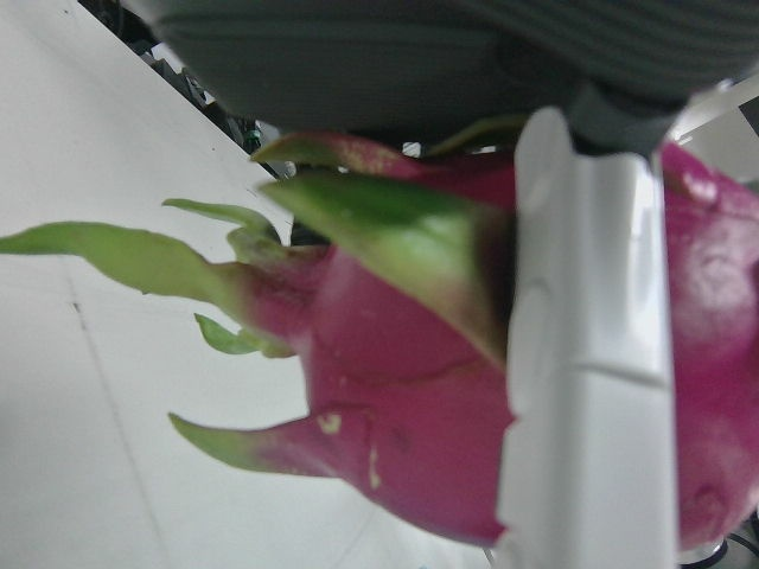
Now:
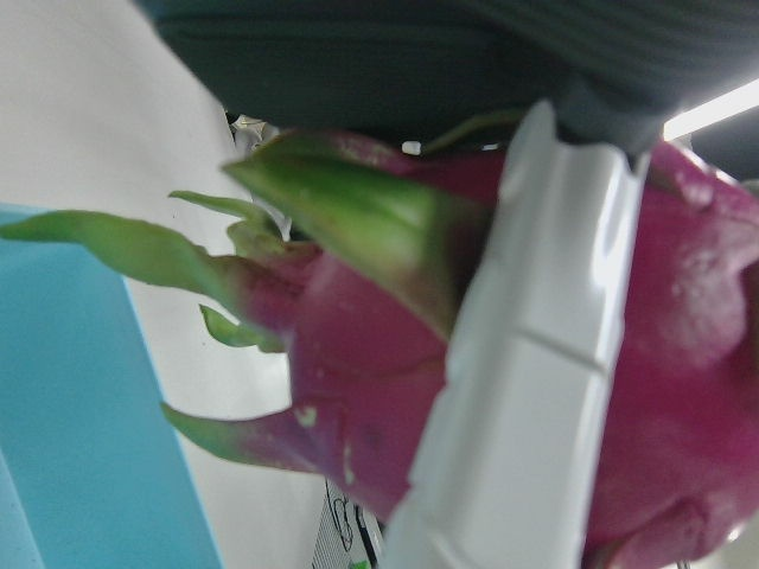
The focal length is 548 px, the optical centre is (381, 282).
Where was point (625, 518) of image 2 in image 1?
out of view
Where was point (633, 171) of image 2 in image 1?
moved
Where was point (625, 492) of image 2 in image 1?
out of view
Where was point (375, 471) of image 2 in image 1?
moved
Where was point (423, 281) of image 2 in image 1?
moved
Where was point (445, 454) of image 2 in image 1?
moved
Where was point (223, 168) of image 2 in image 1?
moved
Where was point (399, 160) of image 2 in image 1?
moved
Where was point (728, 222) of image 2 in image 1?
moved
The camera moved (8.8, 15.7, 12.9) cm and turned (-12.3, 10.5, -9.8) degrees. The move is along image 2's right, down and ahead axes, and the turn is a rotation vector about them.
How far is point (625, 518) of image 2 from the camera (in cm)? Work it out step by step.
Match in image 1: out of view, so can't triangulate
Depth by eye ~ 8.8 cm
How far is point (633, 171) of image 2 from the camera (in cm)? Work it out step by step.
Match in image 1: it moved, so can't triangulate
Depth by eye ~ 7.7 cm
